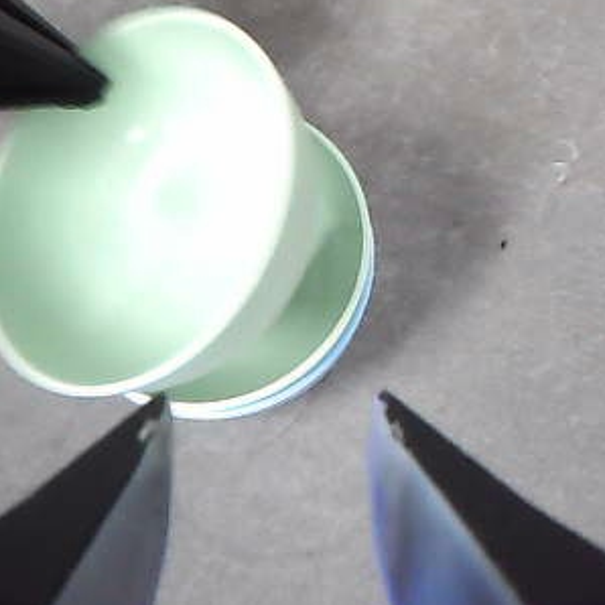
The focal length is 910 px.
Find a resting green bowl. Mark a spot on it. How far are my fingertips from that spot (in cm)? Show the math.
Where the fingertips would meet: pixel (273, 417), depth: about 13.4 cm
Resting green bowl: pixel (147, 232), depth: about 35.8 cm
Ahead = object depth - fingertip depth = 35.8 - 13.4 = 22.4 cm
Right of the fingertips: about -5.0 cm
Down from the fingertips: about -2.9 cm
Distance = sqrt(ahead^2 + right^2 + down^2) = sqrt(22.4^2 + (-5.0)^2 + (-2.9)^2) = 23.1 cm
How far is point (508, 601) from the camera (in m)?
0.080
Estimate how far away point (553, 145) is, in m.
0.440
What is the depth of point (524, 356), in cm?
40.5
